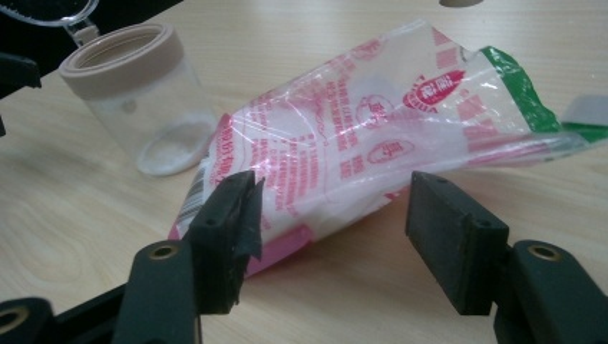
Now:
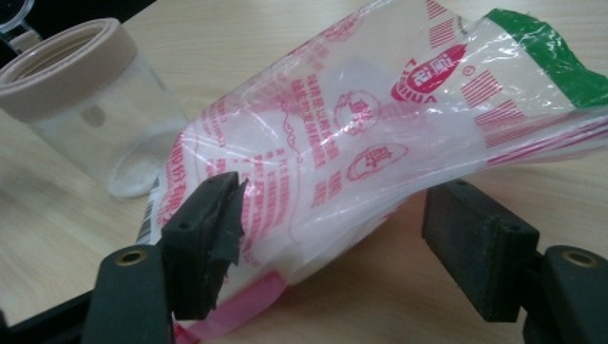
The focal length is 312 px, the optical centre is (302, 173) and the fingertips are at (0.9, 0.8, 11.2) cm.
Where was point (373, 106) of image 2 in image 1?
[387, 109]
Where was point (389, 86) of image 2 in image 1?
[401, 94]
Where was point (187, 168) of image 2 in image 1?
[235, 144]
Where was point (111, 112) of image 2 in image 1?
[158, 100]
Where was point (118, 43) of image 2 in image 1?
[173, 44]
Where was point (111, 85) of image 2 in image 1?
[163, 77]
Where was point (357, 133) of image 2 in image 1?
[373, 128]
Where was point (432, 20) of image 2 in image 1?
[438, 46]
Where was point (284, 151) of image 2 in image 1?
[314, 136]
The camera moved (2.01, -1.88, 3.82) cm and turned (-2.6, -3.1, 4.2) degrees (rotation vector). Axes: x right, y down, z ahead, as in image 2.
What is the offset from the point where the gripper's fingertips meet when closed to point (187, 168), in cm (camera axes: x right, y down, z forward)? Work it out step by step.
In image 1: (235, 144)
Lens distortion: small
Without the rotation = (235, 144) rotated by (2.6, 3.1, -4.2) degrees = (250, 134)
Parallax in x = 250 - 187 = 63 px
Pixels from centre = 250 - 302 = -52 px
Depth = (focal length · move right - pixels from centre · move ahead) / parallax = (312 · 2.01 - (-52) · 3.82) / 63 = (627.12 - (-198.64)) / 63 = 825.76 / 63 = 13.1 cm
Right of the camera = (x - centre x) · depth / focal length = (187 - 302) · 13.1 / 312 = -4.8 cm
Down from the camera = (y - centre y) · depth / focal length = (168 - 173) · 13.1 / 312 = -0.2 cm
From the fingertips = (right, down, depth) - fingertips = (-4.8, -0.2, 13.1) - (0.9, 0.8, 11.2) = (-5.7, -1.0, 1.9) cm
Between the fingers? no
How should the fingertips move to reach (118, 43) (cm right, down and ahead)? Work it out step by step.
In image 1: (173, 44)
Lens distortion: small
Without the rotation = (173, 44) rotated by (2.6, 3.1, -4.2) degrees = (181, 39)
Parallax in x = 181 - 118 = 63 px
Pixels from centre = 181 - 302 = -121 px
Depth = (focal length · move right - pixels from centre · move ahead) / parallax = (312 · 2.01 - (-121) · 3.82) / 63 = (627.12 - (-462.22)) / 63 = 1089.34 / 63 = 17.3 cm
Right of the camera = (x - centre x) · depth / focal length = (118 - 302) · 17.3 / 312 = -10.2 cm
Down from the camera = (y - centre y) · depth / focal length = (43 - 173) · 17.3 / 312 = -7.2 cm
From the fingertips = (right, down, depth) - fingertips = (-10.2, -7.2, 17.3) - (0.9, 0.8, 11.2) = (-11.1, -8.0, 6.1) cm
Between the fingers? no
